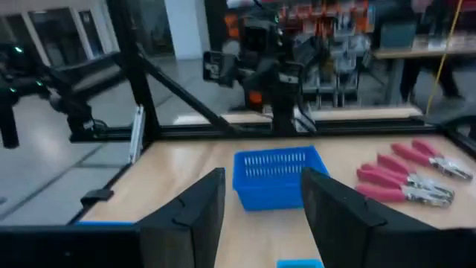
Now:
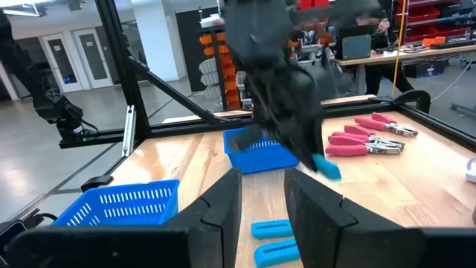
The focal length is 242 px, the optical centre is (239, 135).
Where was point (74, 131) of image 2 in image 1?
[84, 126]
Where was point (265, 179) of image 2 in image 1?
[277, 222]
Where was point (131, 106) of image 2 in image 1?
[140, 106]
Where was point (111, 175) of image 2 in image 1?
[111, 188]
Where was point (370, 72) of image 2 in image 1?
[408, 66]
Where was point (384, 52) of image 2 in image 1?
[430, 45]
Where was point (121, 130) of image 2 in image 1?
[131, 129]
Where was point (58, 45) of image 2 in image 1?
[87, 17]
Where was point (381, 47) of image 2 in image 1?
[426, 38]
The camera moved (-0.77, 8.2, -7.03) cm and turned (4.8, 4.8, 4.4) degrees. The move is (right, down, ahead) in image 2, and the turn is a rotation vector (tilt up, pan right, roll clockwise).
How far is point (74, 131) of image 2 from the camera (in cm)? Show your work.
Same point in image 1: (84, 126)
Lens distortion: small
Corrected for the turn = (84, 126) rotated by (-4.8, -4.8, -4.4) degrees = (54, 160)
Shift in y = 160 - 131 = 29 px
Pixels from centre = 160 - 135 = 25 px
Depth = (focal length * move down - pixels from centre * move ahead) / shift = (242 * 8.2 - 25 * (-7.03)) / 29 = (1984.4 - (-175.75)) / 29 = 2160.15 / 29 = 74.5 cm
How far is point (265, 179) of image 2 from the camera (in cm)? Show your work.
Same point in image 1: (277, 222)
Lens distortion: small
Corrected for the turn = (277, 222) rotated by (-4.8, -4.8, -4.4) degrees = (265, 242)
Shift in y = 242 - 179 = 63 px
Pixels from centre = 242 - 135 = 107 px
Depth = (focal length * move down - pixels from centre * move ahead) / shift = (242 * 8.2 - 107 * (-7.03)) / 63 = (1984.4 - (-752.21)) / 63 = 2736.61 / 63 = 43.4 cm
